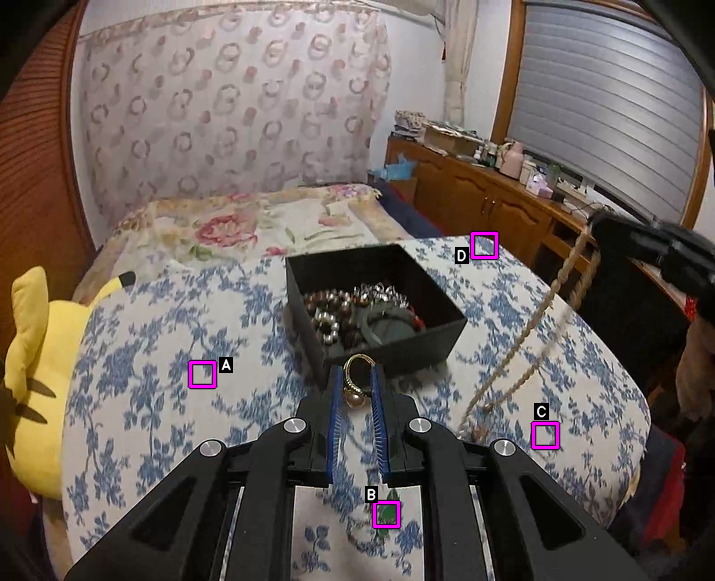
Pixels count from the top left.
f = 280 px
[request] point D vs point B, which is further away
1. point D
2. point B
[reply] 1
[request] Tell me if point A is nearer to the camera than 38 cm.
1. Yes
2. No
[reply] 1
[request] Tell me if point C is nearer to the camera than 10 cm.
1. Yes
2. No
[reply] 2
